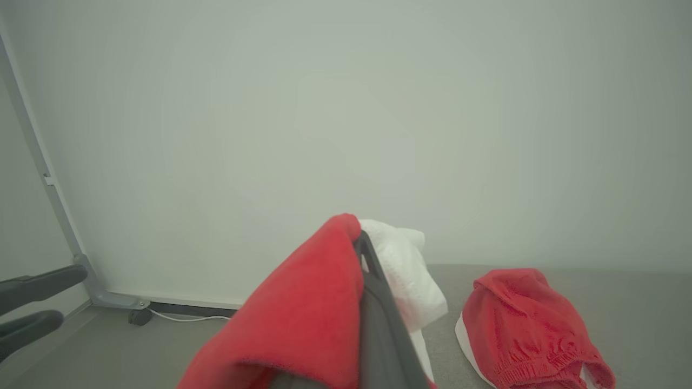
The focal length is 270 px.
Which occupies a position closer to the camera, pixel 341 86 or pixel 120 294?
pixel 341 86

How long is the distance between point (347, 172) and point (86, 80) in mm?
733

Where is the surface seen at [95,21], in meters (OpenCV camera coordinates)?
(-0.613, -0.479, 0.619)

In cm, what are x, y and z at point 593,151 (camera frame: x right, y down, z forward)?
(57.3, -14.8, 58.5)

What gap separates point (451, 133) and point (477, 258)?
357 mm

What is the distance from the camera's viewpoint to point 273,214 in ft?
2.537

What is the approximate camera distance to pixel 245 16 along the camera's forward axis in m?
0.582

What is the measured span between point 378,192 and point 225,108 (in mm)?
445

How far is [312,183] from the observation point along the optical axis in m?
0.721

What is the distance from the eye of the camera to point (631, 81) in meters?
0.514

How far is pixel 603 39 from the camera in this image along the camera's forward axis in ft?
1.630

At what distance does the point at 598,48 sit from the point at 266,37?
0.700 metres

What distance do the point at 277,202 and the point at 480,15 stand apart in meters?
0.638

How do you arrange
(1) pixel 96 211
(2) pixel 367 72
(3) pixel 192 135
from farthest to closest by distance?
(1) pixel 96 211 → (3) pixel 192 135 → (2) pixel 367 72

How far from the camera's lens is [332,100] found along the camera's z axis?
62.8 cm

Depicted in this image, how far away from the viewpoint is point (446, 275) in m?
0.556

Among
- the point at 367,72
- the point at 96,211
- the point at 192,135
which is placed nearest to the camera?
the point at 367,72

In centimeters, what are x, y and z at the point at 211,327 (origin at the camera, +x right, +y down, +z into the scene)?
(-46.0, 39.0, 91.7)

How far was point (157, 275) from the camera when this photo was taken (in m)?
0.921

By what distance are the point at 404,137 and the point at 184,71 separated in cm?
56.3

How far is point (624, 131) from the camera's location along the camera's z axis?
0.556 meters

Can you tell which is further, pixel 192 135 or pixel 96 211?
pixel 96 211

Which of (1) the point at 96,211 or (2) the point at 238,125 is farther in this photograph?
(1) the point at 96,211
